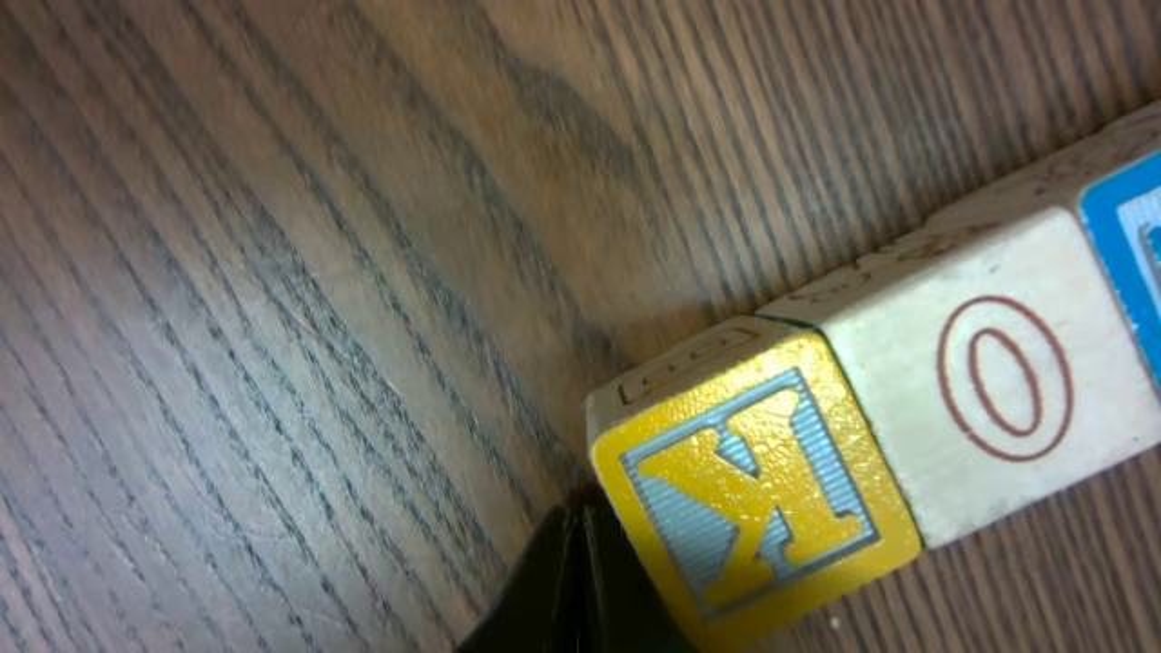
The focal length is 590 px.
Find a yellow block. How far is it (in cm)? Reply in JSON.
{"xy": [744, 472], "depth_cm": 7.3}
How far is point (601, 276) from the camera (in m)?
0.096
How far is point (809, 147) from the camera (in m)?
0.093
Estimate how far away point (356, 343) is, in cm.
9.8
